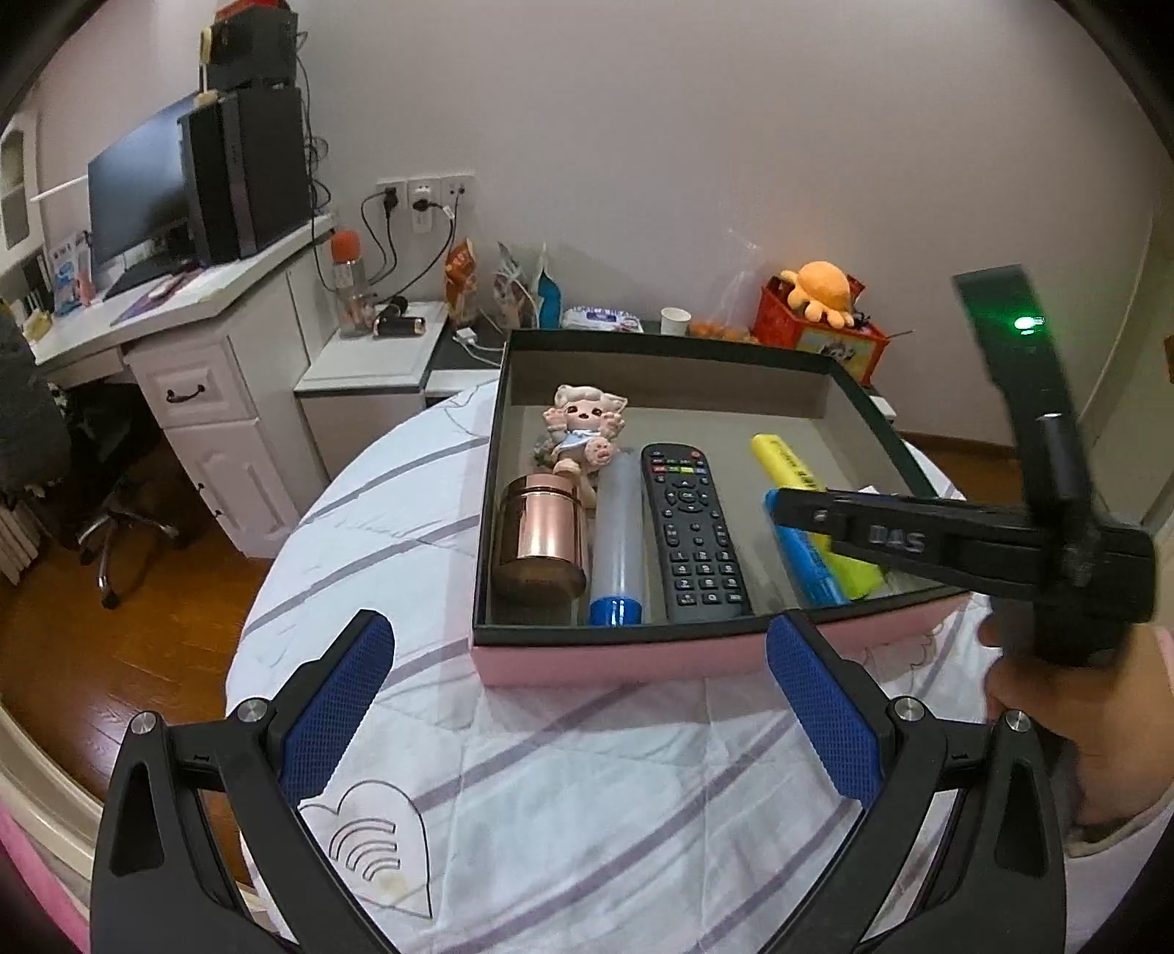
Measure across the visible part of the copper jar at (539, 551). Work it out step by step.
True span ≈ 6.5 cm
Endpoints: (539, 474), (539, 605)
Span in pixels = 605 − 474 = 131 px
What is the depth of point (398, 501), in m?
0.268
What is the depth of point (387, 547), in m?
0.243
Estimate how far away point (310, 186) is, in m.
0.771
